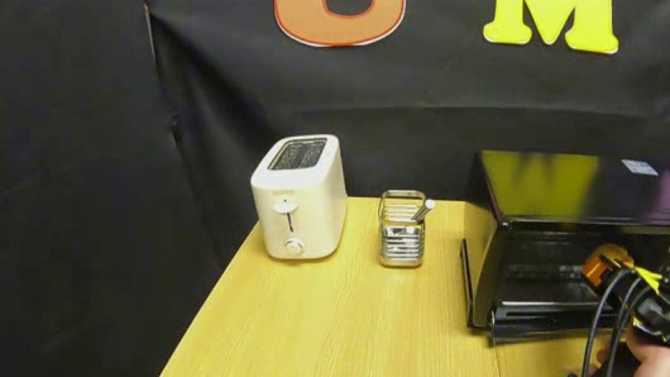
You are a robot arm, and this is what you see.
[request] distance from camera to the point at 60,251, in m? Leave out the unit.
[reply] 0.596
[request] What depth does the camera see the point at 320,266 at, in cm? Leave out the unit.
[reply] 59.9
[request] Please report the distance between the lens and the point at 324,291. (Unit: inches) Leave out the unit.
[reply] 21.4
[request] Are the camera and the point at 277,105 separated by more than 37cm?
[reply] Yes
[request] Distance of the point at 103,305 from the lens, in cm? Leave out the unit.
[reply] 68.1
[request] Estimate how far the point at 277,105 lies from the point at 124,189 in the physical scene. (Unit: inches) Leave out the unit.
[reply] 14.2
